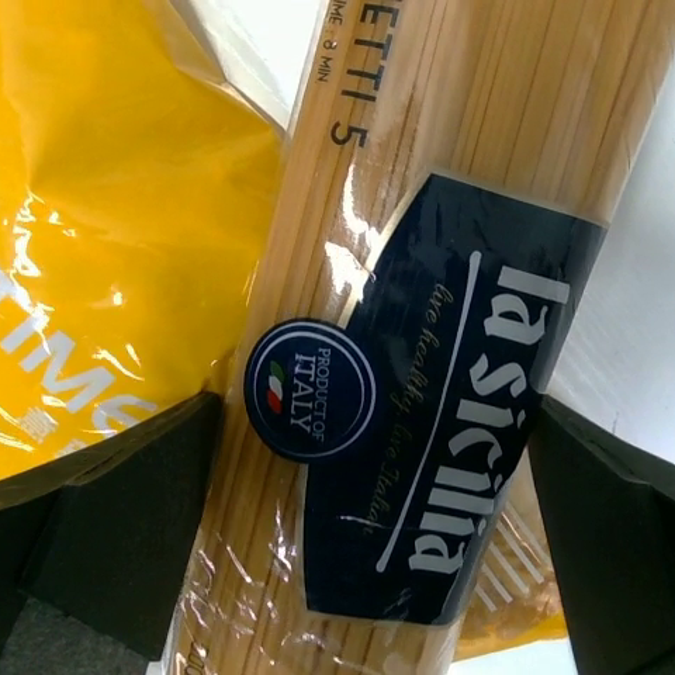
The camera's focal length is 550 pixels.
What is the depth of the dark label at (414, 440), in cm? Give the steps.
True span ≈ 10.6 cm
Edges: (350, 614), (506, 196)
Span in the image = sqrt((506 - 350)^2 + (614 - 196)^2) = 446 px
Depth = focal length * true span / span in the image = 550 * 10.6 / 446 = 13.1 cm
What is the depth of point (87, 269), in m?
0.126
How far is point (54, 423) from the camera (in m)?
0.136
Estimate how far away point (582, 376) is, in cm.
18.4
